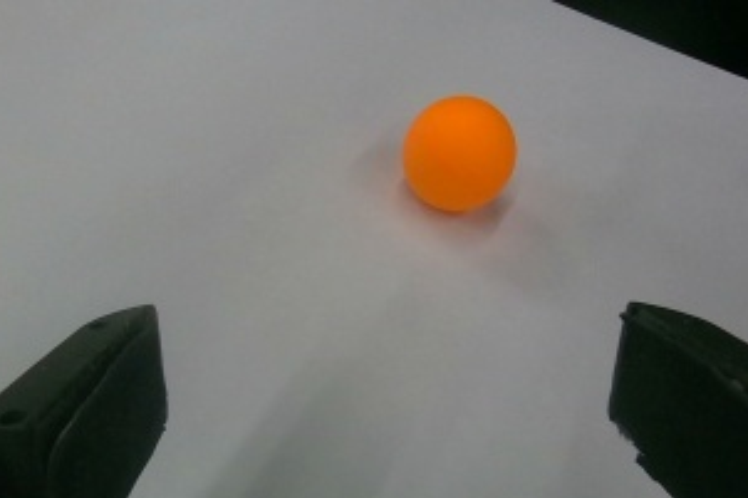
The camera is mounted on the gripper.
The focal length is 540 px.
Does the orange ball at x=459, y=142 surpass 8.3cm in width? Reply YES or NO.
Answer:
NO
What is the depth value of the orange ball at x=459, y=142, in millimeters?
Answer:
177mm
